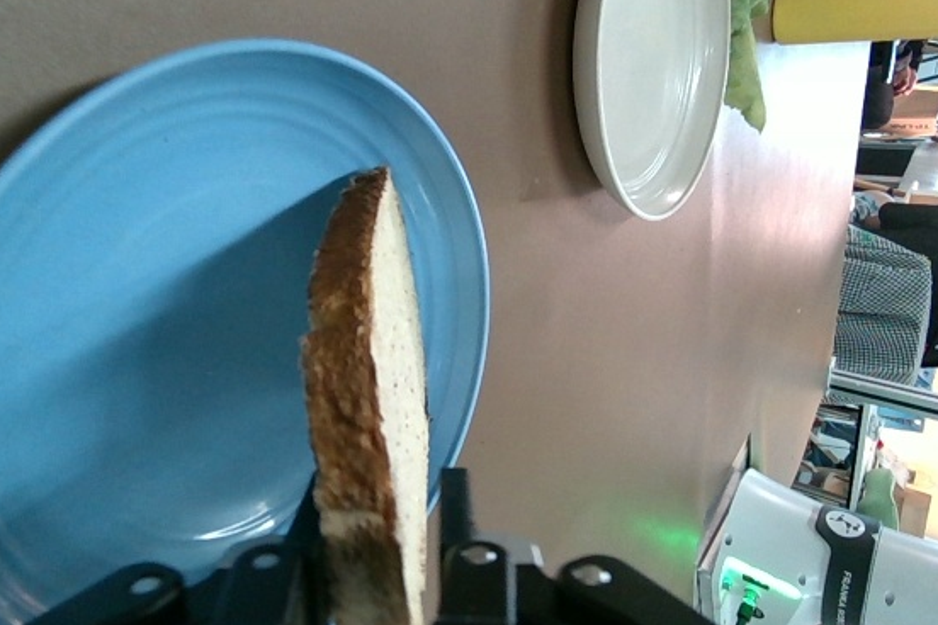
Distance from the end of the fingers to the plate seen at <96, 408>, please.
Approximately 8.4 centimeters.
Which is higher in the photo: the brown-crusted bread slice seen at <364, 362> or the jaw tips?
The brown-crusted bread slice seen at <364, 362>.
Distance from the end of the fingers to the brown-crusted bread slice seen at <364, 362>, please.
Approximately 6.4 centimeters.
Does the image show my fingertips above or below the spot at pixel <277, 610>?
Above.
